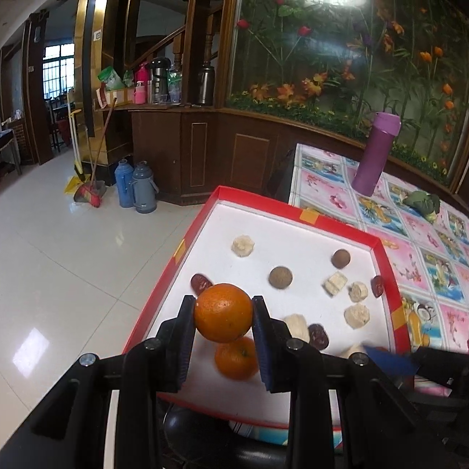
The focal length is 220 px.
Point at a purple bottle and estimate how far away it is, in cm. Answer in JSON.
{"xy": [385, 129], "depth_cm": 34.6}
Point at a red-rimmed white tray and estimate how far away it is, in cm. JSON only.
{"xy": [301, 240], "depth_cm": 28.4}
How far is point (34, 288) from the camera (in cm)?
97.4
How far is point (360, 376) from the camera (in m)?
0.053
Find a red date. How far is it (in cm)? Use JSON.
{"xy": [198, 282], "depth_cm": 19.4}
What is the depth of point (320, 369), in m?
0.060
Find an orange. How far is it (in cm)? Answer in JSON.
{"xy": [222, 310], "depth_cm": 10.2}
